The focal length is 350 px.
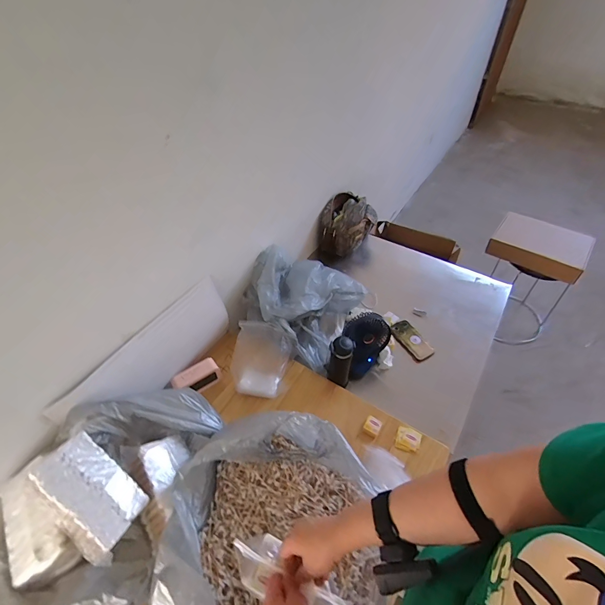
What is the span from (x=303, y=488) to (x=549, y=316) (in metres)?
1.836

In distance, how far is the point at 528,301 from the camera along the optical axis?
2.117 m

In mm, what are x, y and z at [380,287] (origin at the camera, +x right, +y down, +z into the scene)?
(370, -69, 1647)

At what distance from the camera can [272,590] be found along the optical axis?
483 millimetres

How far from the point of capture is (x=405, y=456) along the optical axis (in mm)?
950

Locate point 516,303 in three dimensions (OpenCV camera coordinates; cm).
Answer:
(132.0, 0.5, 215.2)

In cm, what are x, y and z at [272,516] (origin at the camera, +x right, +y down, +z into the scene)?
(-6.7, 47.7, 77.7)

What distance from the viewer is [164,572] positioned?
0.618 m

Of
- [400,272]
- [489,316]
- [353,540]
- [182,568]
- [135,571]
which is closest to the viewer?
[353,540]

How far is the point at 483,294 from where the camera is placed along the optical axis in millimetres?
1526

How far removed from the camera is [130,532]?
723 millimetres

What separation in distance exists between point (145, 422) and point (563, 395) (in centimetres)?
184.7

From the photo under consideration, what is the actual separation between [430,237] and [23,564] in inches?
79.53

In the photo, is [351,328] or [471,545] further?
[351,328]

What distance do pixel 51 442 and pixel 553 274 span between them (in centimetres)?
193.4

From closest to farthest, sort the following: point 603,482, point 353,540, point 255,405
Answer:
point 603,482, point 353,540, point 255,405

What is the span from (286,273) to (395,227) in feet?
3.270

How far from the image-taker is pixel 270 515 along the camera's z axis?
0.779m

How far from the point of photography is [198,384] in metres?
1.036

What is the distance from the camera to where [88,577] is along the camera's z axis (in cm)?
64.0

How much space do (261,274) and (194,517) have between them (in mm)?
744

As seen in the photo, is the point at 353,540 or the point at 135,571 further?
the point at 135,571

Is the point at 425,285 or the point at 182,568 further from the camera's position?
the point at 425,285
